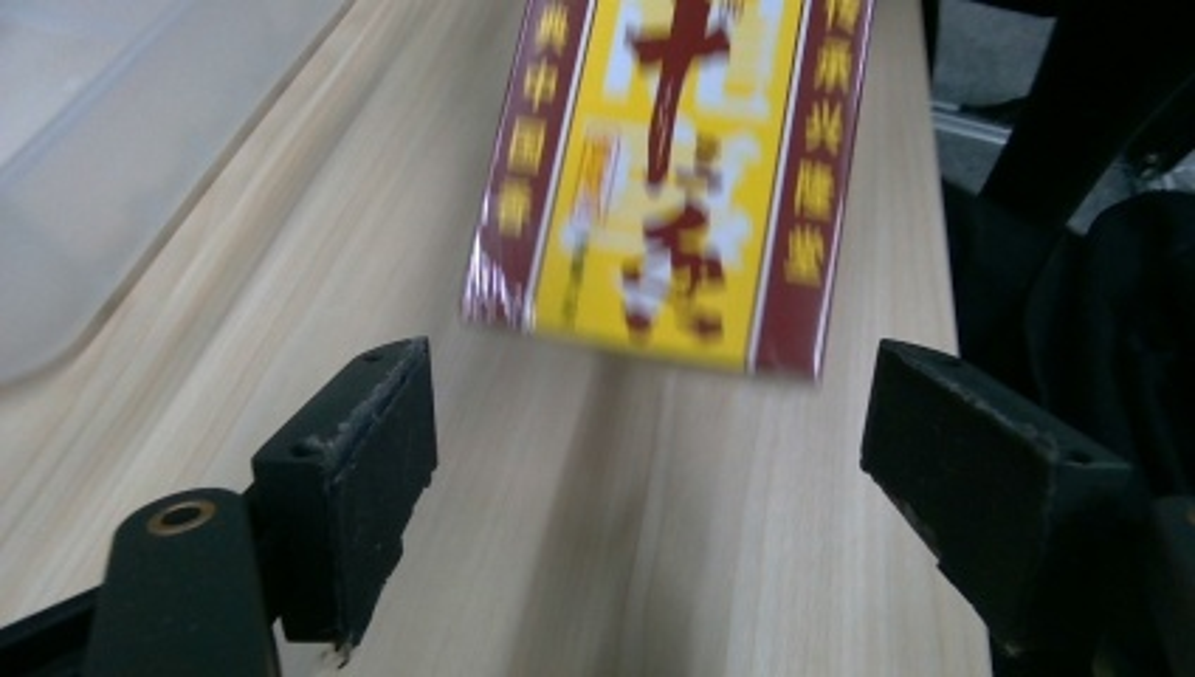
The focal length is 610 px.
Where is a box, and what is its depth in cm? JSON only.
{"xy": [660, 224], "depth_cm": 10.1}
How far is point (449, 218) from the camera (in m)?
0.194
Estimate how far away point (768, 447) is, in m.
0.163
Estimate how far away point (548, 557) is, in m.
0.144
